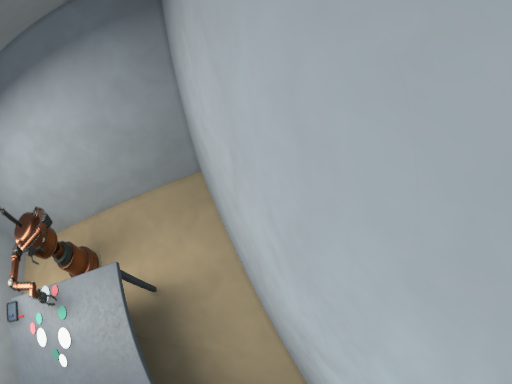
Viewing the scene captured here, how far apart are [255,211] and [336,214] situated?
1.224 ft

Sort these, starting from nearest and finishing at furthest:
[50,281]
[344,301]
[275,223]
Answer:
1. [344,301]
2. [275,223]
3. [50,281]

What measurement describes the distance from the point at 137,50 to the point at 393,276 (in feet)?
7.330

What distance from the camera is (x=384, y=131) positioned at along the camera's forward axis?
11.6cm

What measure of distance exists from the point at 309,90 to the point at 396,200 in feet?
0.410

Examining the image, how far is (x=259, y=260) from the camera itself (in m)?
0.853

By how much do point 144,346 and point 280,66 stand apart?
2.583m

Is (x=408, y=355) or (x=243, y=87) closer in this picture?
(x=408, y=355)

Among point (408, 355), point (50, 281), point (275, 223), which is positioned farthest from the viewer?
point (50, 281)

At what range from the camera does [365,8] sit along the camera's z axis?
0.078 m

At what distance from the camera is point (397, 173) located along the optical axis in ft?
0.388

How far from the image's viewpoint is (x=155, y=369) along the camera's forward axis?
1.386m

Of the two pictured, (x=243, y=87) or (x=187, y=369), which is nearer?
(x=243, y=87)

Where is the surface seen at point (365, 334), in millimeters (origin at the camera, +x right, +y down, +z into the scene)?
(159, 206, 214)

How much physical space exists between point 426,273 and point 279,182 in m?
0.253

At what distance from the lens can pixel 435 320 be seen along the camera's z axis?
99 mm

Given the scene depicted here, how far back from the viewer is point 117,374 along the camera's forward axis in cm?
77.1

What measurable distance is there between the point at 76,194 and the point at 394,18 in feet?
10.794

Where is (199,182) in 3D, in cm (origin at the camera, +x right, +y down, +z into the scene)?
(-81.4, -13.7, 285.4)

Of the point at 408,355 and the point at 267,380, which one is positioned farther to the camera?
the point at 267,380

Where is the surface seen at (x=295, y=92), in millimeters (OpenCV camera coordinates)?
(42, -105, 194)

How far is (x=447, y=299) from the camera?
3.49 inches

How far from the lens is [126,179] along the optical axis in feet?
7.886
